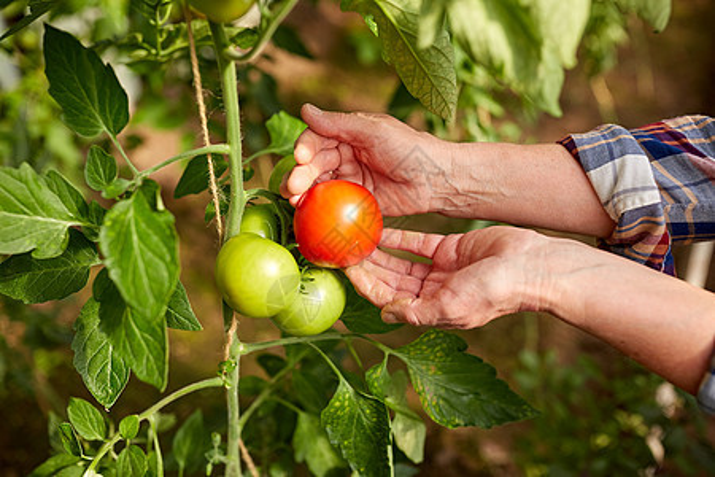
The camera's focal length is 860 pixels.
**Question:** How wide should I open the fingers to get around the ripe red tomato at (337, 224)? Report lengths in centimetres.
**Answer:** 7.3 centimetres

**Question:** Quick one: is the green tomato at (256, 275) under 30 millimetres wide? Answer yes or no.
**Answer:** No

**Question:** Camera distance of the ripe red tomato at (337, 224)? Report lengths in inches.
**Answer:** 27.8 inches

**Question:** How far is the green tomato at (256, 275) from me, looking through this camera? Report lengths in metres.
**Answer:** 0.648 metres

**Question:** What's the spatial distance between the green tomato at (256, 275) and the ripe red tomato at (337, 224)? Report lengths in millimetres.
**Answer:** 92 millimetres

